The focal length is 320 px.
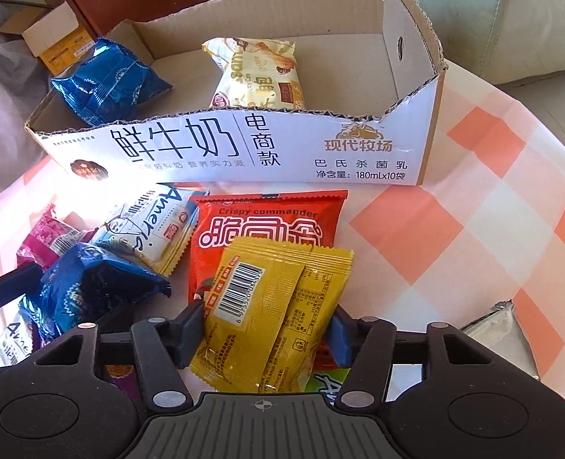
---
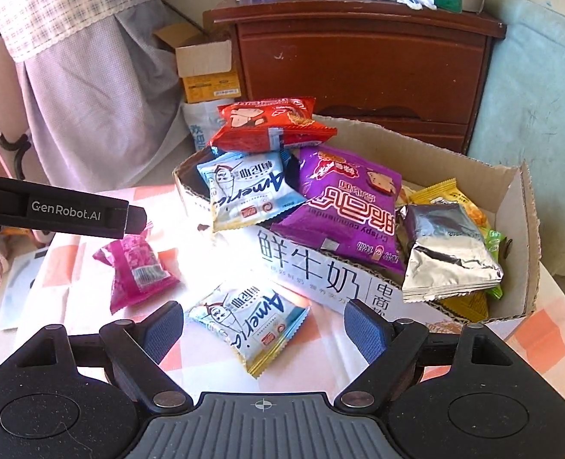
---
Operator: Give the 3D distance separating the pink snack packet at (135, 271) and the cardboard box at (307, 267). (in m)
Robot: 0.150
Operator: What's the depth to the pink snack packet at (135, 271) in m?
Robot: 0.259
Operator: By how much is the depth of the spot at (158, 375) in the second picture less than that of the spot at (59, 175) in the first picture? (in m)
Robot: 0.213
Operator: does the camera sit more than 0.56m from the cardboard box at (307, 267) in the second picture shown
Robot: no
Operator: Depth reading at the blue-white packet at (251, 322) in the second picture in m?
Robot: 0.231
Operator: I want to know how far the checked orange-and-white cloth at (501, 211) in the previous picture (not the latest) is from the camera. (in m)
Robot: 0.183
